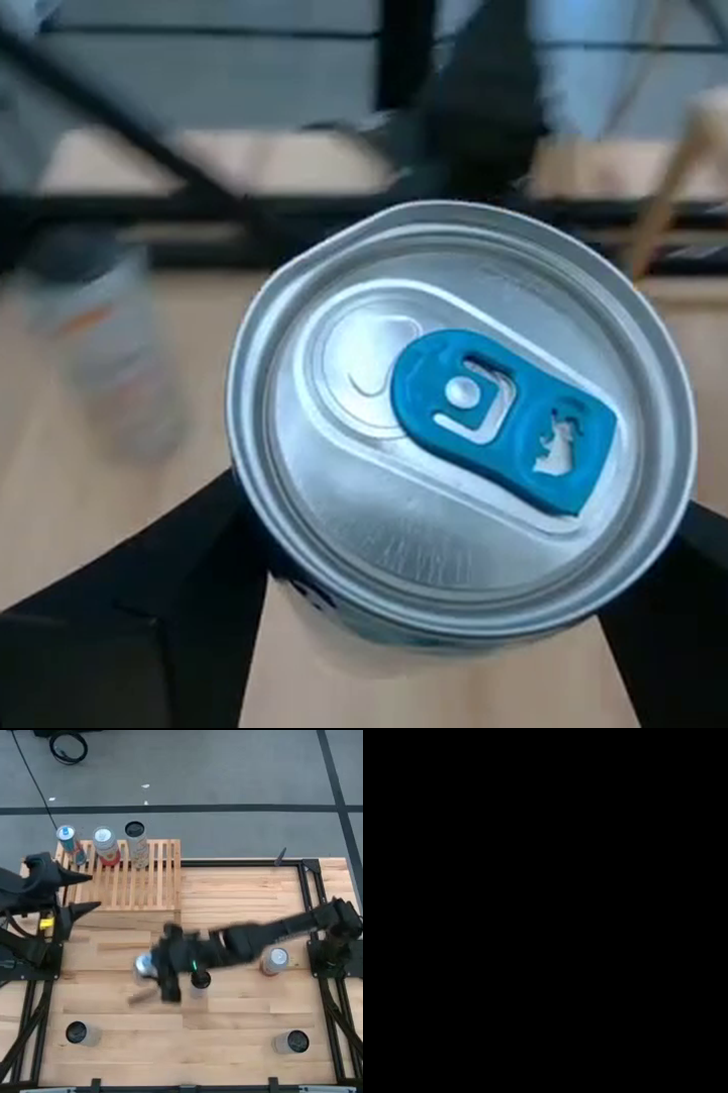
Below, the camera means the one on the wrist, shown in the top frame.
the can at column 459, row 417_width:
5.4 cm
the can at column 459, row 417 depth (from camera):
7.5 cm
